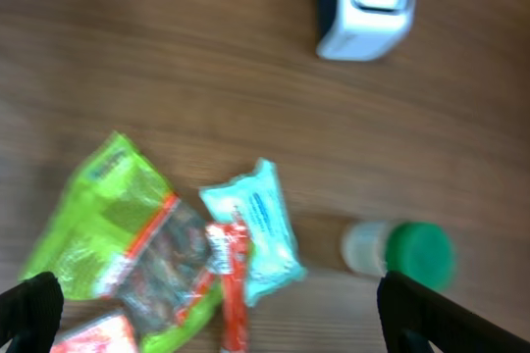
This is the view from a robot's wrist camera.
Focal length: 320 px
Operator: tool tip to the green packet at (124, 246), distance please
(Unit: cm) Format: JSON
Robot: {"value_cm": 18.4}
Operator: how far left-right is the teal packet at (250, 194) relative to the hand
(Unit: cm) Format: JSON Use signs: + is right.
Robot: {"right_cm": 2.8}
Operator: Would the gripper still be short of the teal packet at (250, 194) after advancing 10 cm in the direction it points? Format: JSON
Robot: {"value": true}
